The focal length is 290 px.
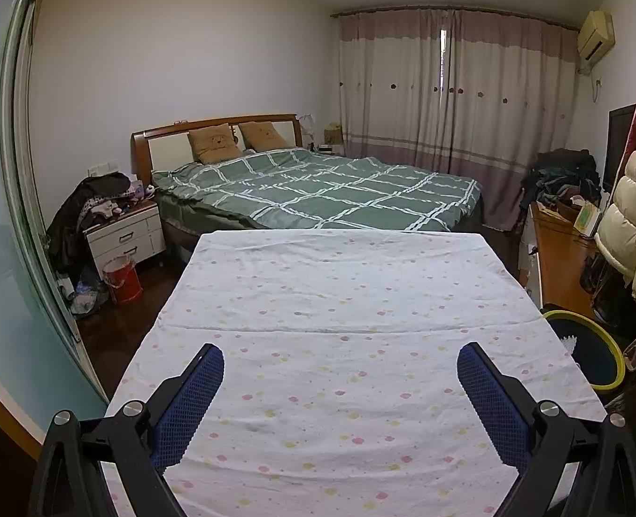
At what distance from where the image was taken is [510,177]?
239.5cm

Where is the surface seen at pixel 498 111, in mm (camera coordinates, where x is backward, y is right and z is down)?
(-2248, 1805, -1532)

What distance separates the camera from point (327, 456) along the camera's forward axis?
214 mm

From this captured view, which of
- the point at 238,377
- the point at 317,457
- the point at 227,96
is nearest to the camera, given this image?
the point at 317,457

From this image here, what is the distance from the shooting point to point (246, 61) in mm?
2304

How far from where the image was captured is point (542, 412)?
0.055 metres

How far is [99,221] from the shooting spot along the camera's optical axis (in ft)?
4.804

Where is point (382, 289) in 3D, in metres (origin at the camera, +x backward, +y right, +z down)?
(-0.452, 0.102, 0.049)

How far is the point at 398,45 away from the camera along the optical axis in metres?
2.559

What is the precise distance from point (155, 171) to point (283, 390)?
2.245 m

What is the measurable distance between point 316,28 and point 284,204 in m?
2.885

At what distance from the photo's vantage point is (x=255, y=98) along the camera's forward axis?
100.97 inches

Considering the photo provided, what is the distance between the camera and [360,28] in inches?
106.36

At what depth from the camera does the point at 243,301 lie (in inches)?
16.67

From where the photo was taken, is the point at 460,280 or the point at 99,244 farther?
the point at 99,244

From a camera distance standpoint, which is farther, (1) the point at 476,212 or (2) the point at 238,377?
(1) the point at 476,212

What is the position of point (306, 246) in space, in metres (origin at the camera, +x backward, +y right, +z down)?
(-0.565, -0.023, -0.024)

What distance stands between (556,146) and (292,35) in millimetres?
3089

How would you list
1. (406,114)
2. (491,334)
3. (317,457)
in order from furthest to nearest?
1. (406,114)
2. (491,334)
3. (317,457)

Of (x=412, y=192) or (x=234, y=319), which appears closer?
(x=234, y=319)

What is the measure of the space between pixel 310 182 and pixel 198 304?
1521mm

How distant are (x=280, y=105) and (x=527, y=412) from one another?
10.802ft

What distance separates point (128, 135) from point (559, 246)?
2870 millimetres
